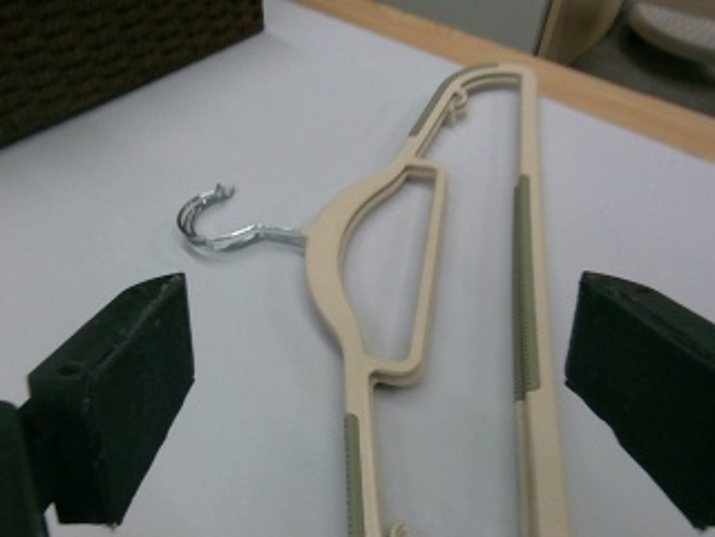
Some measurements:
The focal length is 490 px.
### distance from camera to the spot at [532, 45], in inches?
55.3 in

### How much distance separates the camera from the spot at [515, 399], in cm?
22.6 cm

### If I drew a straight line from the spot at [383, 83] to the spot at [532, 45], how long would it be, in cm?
121.0 cm

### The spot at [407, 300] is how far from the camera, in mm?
262 mm

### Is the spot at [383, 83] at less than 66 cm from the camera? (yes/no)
Yes

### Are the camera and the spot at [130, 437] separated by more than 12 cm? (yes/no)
No

